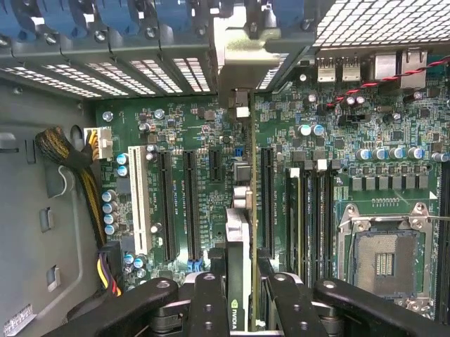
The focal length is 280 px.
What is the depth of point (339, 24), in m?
0.144
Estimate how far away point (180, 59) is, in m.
0.127
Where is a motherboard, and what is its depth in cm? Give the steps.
Position in the image: (349, 172)
Edges: (105, 212), (441, 195)
Apparent size = √((441 − 105)² + (212 − 195)²) = 336 px
Physical size ≈ 27.2 cm
Distance from the camera = focal length × physical size ÷ apparent size = 280 × 27.2 ÷ 336 = 22.7 cm
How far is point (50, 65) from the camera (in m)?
0.126
